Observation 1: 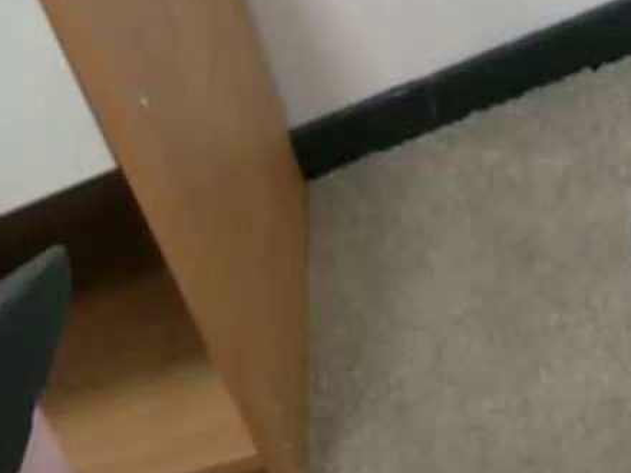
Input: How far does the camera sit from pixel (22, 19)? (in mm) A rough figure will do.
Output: Around 344 mm
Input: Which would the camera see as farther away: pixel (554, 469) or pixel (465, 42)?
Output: Pixel (465, 42)
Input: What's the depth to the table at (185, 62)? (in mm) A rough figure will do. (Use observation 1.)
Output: Around 492 mm
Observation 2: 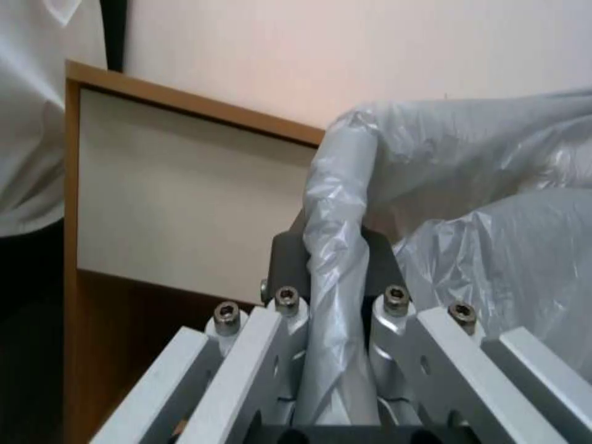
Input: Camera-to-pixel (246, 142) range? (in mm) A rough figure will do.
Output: Around 309 mm
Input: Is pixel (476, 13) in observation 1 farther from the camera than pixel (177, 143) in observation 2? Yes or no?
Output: Yes
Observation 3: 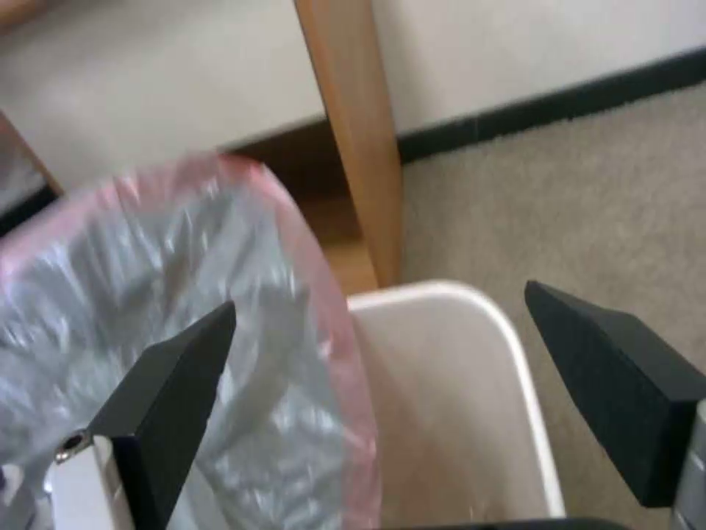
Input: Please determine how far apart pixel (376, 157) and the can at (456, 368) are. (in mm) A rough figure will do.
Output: Around 337 mm
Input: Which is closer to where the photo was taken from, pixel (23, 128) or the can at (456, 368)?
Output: The can at (456, 368)
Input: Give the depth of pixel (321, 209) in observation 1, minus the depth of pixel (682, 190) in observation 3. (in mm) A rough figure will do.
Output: 240 mm
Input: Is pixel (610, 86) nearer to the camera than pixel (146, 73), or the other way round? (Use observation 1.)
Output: Pixel (146, 73)
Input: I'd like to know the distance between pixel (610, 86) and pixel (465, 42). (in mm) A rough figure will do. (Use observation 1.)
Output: Around 152 mm
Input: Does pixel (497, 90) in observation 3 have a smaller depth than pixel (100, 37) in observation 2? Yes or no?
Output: No
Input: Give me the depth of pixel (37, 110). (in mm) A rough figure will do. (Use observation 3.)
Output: Around 396 mm
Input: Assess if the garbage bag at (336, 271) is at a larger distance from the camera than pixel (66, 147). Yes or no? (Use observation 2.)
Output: No
